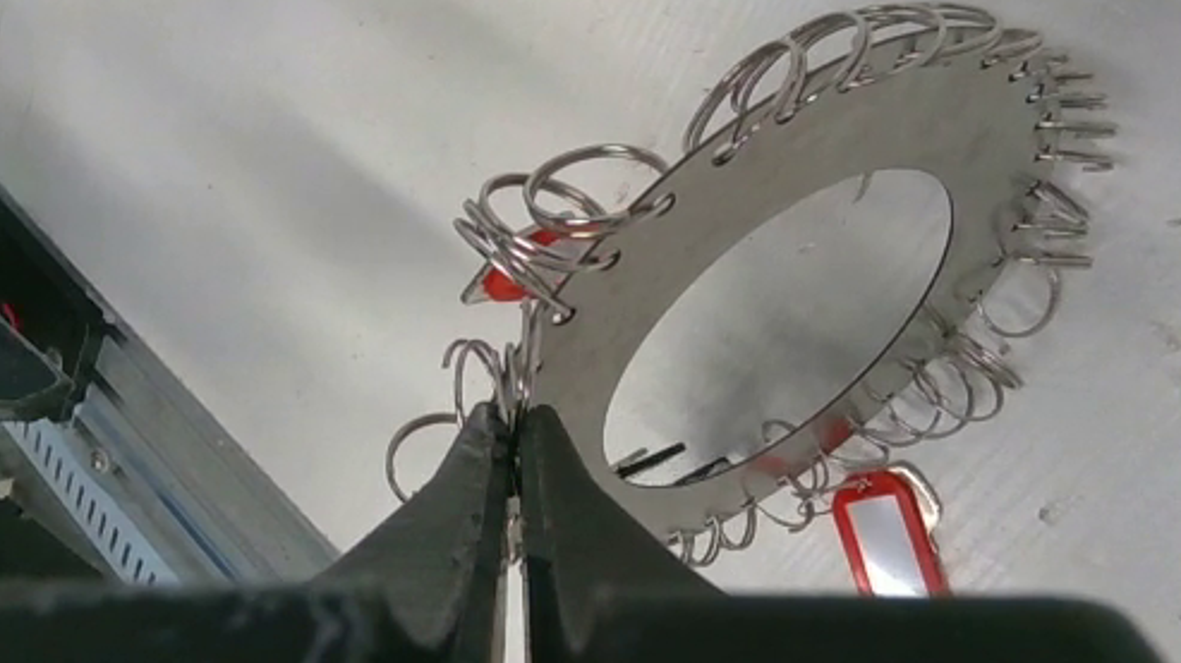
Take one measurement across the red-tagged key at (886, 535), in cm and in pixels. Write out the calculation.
True span ≈ 2.4 cm
Edge pixels: (841, 542), (929, 530)
Span in the image = √((929 - 841)² + (542 - 530)²) = 89 px
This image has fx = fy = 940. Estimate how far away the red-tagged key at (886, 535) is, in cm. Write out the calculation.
Depth = focal length × true span / span in the image = 940 × 2.4 / 89 = 25.3 cm
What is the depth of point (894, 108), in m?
0.149
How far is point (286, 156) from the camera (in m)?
0.366
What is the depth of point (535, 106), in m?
0.301
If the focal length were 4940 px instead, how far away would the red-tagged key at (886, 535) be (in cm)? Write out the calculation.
Depth = focal length × true span / span in the image = 4940 × 2.4 / 89 = 133.2 cm
